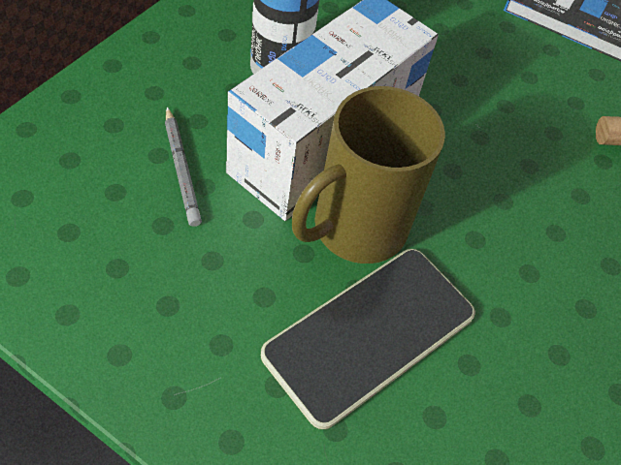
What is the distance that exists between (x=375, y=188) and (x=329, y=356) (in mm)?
121

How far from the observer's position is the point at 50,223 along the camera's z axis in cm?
56.8

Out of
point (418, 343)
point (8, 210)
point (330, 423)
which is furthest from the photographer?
point (8, 210)

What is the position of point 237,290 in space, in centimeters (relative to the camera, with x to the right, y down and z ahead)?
(-5.3, 4.2, 55.3)

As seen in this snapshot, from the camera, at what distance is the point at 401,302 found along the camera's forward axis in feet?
1.811

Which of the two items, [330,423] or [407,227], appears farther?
[407,227]

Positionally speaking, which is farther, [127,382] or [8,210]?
[8,210]

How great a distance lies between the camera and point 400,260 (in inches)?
22.53

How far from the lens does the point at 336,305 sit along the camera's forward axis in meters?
0.545

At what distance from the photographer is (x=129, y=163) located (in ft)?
1.989

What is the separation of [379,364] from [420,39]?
0.251m

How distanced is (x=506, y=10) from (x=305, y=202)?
38.6cm

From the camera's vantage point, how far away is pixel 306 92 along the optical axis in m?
0.539

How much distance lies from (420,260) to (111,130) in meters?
0.273

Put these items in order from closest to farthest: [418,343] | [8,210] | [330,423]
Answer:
[330,423] < [418,343] < [8,210]

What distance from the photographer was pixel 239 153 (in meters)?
0.576

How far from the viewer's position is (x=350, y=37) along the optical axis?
57.6cm

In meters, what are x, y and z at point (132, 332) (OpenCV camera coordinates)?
(-0.124, 0.070, 0.526)

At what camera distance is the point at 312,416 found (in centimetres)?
49.8

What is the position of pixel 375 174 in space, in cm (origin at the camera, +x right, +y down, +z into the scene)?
(4.2, -3.7, 48.8)

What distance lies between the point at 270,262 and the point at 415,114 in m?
0.152

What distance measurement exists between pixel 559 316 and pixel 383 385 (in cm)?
15.3
